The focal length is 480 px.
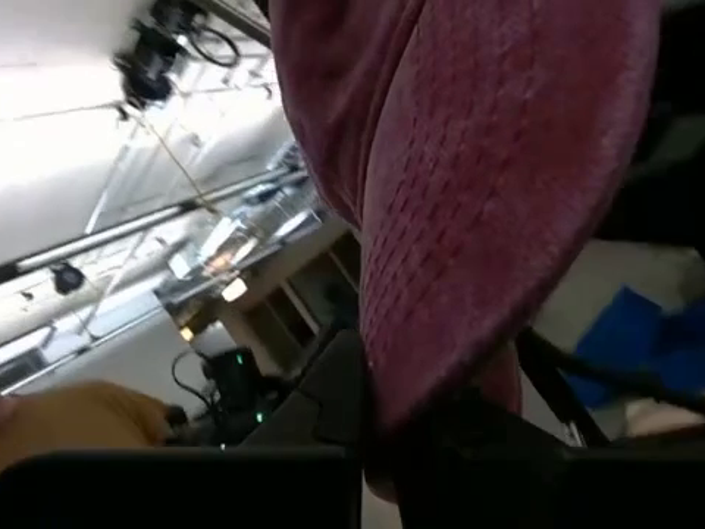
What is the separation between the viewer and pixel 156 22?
90.96 inches

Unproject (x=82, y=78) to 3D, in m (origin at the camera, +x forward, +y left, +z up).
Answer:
(2.298, 1.369, 0.942)

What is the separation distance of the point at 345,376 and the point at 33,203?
10.619 feet

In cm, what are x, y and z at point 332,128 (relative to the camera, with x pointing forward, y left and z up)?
(12.6, 0.6, 3.6)

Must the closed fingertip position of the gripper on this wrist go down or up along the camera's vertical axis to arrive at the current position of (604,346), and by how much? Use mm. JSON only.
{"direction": "down", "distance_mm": 373}

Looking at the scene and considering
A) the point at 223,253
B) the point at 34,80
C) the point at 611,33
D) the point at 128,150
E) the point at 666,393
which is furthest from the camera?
the point at 223,253

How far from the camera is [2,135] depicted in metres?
2.217

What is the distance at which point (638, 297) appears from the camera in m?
2.539

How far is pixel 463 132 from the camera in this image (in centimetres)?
8.0

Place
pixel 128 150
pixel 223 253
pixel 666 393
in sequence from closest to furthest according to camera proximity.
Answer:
pixel 666 393 < pixel 128 150 < pixel 223 253

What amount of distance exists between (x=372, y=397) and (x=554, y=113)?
54mm

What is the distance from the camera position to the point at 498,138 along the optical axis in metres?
0.076

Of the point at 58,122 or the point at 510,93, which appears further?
the point at 58,122

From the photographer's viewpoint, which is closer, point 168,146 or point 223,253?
point 168,146

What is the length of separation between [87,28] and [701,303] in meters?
3.217

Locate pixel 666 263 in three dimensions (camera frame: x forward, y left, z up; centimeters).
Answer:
(295.3, -187.7, 0.3)

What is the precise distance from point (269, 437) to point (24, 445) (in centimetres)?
72.1

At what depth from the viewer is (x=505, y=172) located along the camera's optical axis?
75mm

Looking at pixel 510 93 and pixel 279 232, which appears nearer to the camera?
pixel 510 93

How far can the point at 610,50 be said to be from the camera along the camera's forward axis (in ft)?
0.222

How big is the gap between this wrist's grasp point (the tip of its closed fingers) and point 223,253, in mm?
4582

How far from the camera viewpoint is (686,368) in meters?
2.148

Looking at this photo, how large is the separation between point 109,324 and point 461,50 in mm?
4504

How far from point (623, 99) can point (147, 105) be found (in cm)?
300.3

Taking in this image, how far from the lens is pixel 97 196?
2.999m

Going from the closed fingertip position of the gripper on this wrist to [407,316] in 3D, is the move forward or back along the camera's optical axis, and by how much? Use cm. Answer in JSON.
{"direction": "back", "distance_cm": 2.6}

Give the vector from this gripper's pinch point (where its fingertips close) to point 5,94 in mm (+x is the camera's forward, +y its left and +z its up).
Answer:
(1964, 1617, 807)
